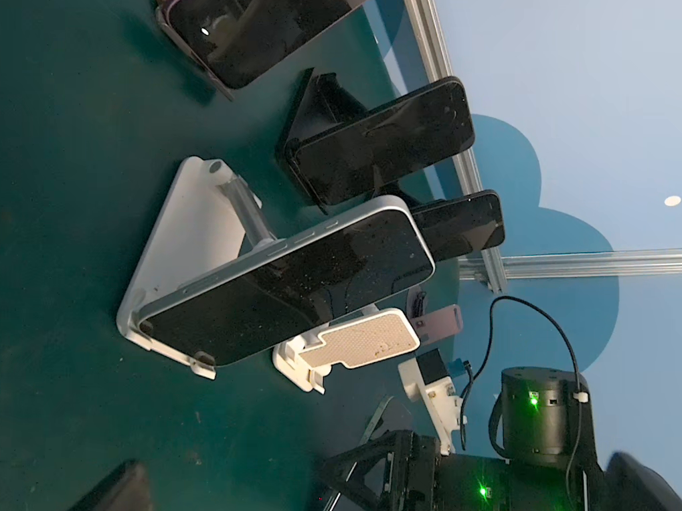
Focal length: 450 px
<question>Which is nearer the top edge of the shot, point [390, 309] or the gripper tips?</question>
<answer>Point [390, 309].</answer>
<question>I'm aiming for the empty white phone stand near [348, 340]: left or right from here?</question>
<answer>Left.</answer>
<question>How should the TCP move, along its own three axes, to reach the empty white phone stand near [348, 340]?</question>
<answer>Left 0.9 inches, down 6.1 inches, forward 7.7 inches.</answer>
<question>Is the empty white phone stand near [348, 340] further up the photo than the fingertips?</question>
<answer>Yes.</answer>
